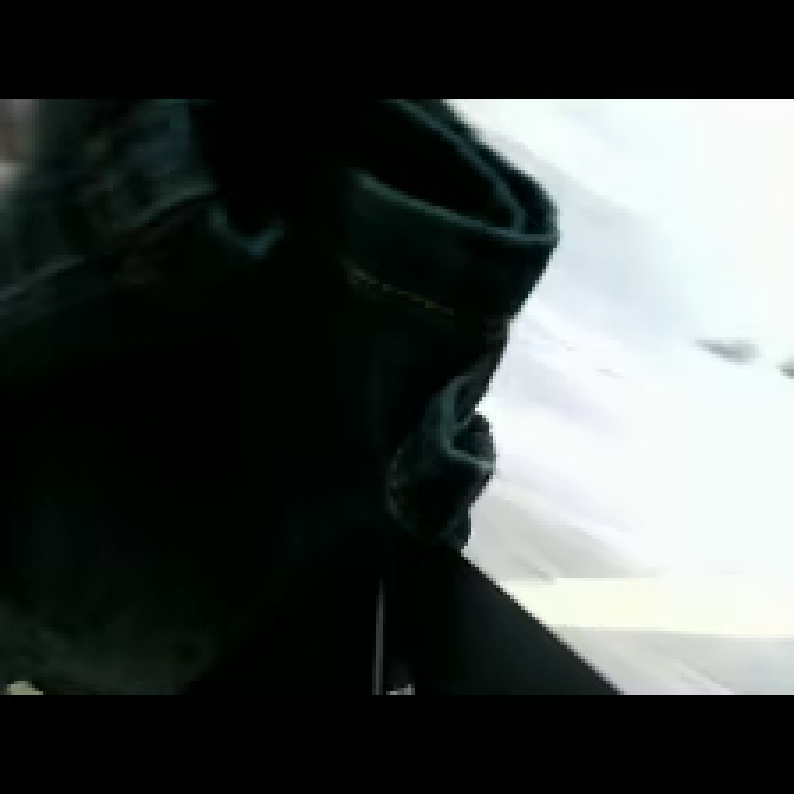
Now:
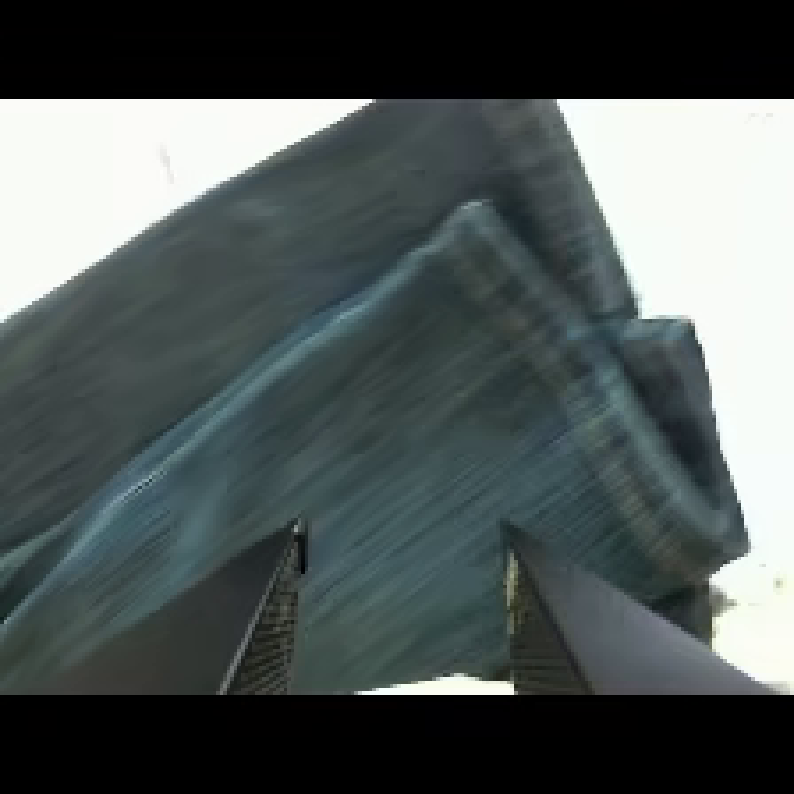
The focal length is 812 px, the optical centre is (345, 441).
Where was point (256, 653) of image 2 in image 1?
on the gripper
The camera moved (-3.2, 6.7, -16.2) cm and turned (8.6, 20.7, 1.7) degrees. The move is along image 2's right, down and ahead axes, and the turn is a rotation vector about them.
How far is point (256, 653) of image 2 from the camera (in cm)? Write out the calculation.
In image 1: it moves with the camera, so can't triangulate
Depth by eye ≈ 13.2 cm
